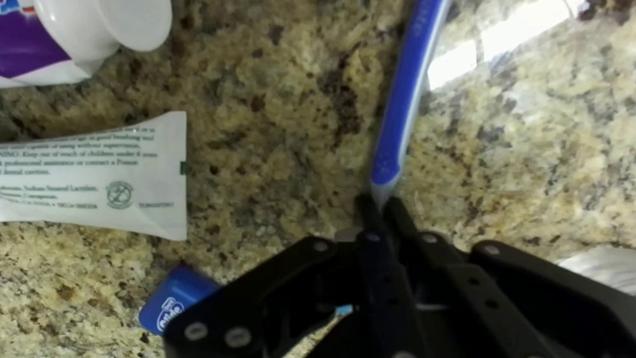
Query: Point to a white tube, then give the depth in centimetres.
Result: (90,180), 14.1 centimetres
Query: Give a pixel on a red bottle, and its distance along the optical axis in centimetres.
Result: I can't tell, because I don't see any red bottle.
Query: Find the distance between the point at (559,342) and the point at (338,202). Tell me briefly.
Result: approx 9.7 centimetres
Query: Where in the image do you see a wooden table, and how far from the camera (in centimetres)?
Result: I don't see the wooden table anywhere in the frame.
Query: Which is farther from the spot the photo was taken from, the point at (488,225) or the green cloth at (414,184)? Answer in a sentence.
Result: This photo doesn't show any green cloth.
